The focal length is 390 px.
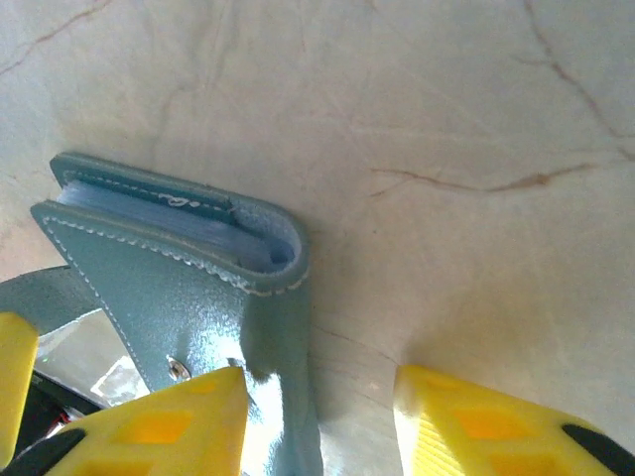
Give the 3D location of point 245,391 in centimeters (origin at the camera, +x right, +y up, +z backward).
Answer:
(-1.6, -3.5, -9.0)

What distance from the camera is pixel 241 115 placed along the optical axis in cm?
6.9

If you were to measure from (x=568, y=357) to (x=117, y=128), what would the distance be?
0.337 ft

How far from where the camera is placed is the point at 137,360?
13.0 cm

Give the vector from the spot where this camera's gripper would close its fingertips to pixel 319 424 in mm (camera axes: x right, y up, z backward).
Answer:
(1, -31, -46)

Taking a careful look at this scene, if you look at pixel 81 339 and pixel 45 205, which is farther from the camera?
pixel 81 339

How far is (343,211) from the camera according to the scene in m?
0.07

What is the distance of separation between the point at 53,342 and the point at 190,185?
0.800 feet

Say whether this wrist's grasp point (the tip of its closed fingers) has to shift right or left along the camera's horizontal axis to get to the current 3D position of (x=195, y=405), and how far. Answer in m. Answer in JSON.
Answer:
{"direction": "left", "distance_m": 0.023}

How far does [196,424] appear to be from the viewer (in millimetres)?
65

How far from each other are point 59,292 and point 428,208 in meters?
0.12

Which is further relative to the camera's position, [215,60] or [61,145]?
[61,145]

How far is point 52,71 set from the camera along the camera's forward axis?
0.282 ft

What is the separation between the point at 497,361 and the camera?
3.08 inches

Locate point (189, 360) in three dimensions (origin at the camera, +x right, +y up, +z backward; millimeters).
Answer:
(-35, -35, -111)

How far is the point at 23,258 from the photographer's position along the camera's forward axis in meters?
0.18

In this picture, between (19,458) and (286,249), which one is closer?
(19,458)

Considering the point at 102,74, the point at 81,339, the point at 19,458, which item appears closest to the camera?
the point at 19,458

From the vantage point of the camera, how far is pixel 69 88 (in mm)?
86

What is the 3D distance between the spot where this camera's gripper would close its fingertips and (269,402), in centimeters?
1.8

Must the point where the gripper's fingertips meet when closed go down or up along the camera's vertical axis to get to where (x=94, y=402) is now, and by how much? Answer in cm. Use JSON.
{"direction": "down", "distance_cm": 11.1}

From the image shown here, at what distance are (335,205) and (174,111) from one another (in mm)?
37

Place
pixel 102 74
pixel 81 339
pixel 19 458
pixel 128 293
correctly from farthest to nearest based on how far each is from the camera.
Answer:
1. pixel 81 339
2. pixel 128 293
3. pixel 102 74
4. pixel 19 458

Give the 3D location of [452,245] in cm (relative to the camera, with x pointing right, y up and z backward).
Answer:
(2.4, -0.1, -6.6)

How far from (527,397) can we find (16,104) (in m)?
0.14

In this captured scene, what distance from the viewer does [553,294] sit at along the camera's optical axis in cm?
6.3
